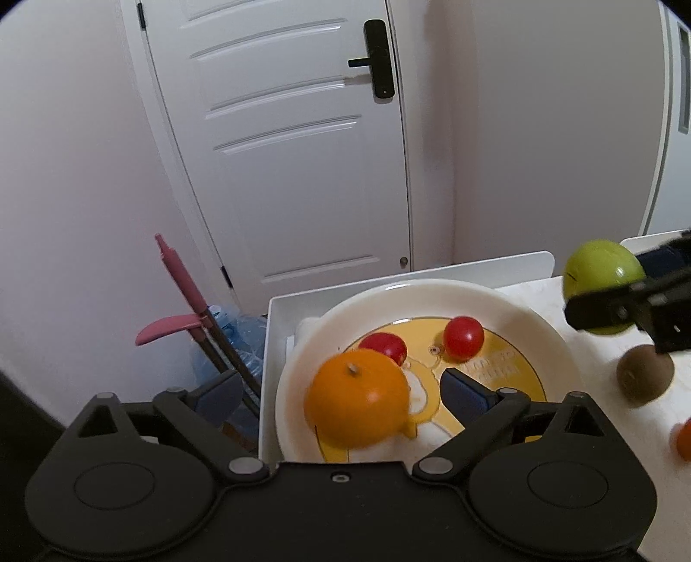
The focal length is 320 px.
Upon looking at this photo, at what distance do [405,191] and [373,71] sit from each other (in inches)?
17.84

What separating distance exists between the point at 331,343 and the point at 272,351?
0.145 ft

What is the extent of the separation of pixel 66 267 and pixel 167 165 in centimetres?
60.3

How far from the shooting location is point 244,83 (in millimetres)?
803

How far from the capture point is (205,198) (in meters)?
1.030

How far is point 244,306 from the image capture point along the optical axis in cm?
137.6

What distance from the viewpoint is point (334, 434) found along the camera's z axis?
167 millimetres

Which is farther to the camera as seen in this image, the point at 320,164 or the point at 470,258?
the point at 470,258

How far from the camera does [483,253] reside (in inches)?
40.38

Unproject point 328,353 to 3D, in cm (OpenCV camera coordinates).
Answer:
(-0.9, 4.0, 23.4)

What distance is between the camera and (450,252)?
132.3 cm

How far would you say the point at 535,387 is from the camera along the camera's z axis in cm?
19.3

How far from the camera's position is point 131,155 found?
28.05 inches

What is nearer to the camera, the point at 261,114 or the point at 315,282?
the point at 261,114

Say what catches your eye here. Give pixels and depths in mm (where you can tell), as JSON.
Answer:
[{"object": "white plate", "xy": [510, 311], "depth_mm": 225}, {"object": "brown kiwi", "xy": [645, 379]}]

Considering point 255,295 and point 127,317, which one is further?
point 255,295

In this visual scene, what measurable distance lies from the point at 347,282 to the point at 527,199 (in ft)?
2.720

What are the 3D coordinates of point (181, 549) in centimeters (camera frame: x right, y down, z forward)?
(-2.6, 4.0, 3.5)
